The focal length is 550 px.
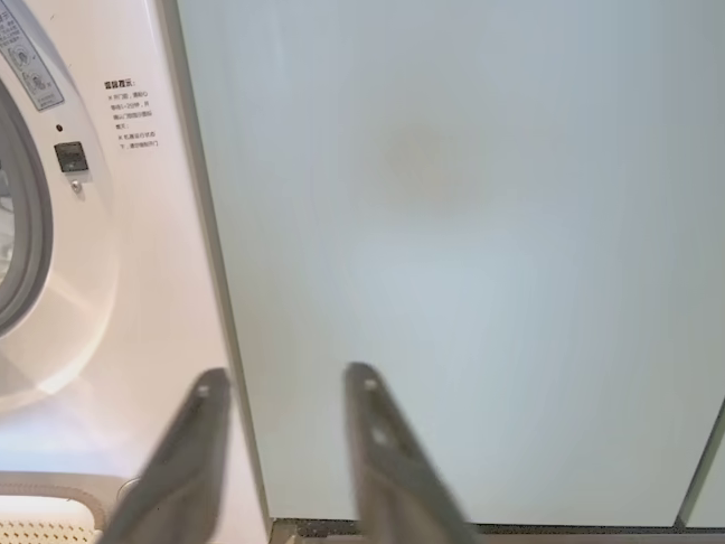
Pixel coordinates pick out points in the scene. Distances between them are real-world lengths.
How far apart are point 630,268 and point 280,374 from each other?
29.5 cm

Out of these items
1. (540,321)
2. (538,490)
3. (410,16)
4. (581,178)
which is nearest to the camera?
(410,16)

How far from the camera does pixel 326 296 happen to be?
17.74 inches

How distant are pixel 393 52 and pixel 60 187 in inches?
10.96

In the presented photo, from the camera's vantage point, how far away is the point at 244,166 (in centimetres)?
39.9

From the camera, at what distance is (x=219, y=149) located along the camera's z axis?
39.3 cm

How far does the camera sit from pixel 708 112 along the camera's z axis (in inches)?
15.35

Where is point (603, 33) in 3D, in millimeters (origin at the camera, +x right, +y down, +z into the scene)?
(147, -146, 366)

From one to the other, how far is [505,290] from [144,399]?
0.34m

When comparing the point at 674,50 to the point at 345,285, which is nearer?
the point at 674,50

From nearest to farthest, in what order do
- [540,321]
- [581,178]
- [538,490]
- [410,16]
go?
[410,16] < [581,178] < [540,321] < [538,490]

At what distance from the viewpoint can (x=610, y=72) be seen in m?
0.38

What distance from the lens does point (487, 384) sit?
1.621 feet

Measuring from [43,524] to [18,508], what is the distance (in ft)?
0.11

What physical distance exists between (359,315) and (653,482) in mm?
343

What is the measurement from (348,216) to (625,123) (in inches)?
7.64

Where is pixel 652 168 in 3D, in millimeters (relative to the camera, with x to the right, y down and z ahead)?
(197, -70, 407)

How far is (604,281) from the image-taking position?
0.45 meters

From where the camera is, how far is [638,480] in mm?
551

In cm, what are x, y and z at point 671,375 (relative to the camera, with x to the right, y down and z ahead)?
(25.9, 8.8, 49.0)

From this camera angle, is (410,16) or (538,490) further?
(538,490)

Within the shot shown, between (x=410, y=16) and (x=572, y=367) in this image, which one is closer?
(x=410, y=16)

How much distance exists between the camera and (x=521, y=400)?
0.50 m
